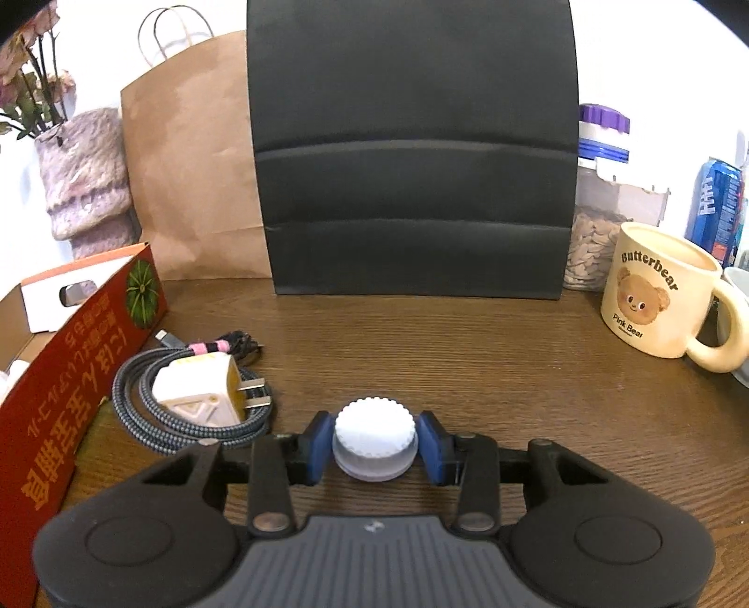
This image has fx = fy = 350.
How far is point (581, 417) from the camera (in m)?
0.170
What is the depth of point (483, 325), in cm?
25.1
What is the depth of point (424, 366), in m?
0.217
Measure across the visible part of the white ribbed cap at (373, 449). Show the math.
Physical size ≈ 3.5 cm
Endpoints: (369, 482), (381, 398)
Size in pixels = √((381 - 369)² + (482 - 398)²) = 85 px
